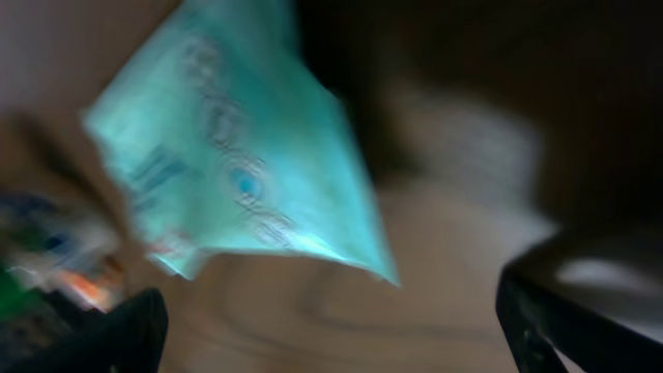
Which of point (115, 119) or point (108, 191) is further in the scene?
point (108, 191)

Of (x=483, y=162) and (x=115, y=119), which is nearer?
(x=483, y=162)

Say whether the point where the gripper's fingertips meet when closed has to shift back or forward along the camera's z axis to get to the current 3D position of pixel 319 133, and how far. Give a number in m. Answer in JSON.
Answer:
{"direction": "back", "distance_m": 0.022}

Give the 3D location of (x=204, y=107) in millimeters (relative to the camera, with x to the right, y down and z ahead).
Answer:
(-32, -20, 87)

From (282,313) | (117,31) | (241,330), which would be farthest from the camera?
(241,330)

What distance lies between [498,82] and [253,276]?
5.54 inches

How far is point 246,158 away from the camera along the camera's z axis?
0.280 feet

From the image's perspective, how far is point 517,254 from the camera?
0.086 meters

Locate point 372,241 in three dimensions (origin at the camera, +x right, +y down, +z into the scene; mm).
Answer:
(10, 13, 77)

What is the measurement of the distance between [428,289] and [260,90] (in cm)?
8.1

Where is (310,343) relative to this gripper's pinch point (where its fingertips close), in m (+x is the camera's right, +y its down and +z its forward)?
(-0.009, 0.047, 0.079)

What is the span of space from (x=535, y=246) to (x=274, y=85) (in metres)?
0.073

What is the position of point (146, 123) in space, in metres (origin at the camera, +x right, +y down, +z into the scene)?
(-0.058, -0.020, 0.106)

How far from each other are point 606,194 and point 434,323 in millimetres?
69

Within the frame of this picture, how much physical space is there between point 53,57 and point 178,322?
219 mm

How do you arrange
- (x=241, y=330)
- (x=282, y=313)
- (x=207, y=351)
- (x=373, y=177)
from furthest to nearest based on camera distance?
(x=207, y=351) > (x=241, y=330) > (x=282, y=313) > (x=373, y=177)

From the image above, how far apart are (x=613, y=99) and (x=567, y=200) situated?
2.3cm

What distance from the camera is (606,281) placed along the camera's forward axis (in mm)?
78

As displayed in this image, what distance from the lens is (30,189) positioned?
0.757 ft

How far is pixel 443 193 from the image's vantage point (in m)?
0.088

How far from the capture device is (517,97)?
0.068m

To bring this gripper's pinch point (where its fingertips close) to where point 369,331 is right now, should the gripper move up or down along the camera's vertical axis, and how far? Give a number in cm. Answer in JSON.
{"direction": "down", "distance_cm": 2.5}

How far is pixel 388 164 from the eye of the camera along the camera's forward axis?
0.305 ft

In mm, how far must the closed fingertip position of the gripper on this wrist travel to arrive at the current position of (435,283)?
36

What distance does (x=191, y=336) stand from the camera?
0.940 ft

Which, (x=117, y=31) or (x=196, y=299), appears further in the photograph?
(x=196, y=299)

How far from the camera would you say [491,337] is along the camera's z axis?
0.345 ft
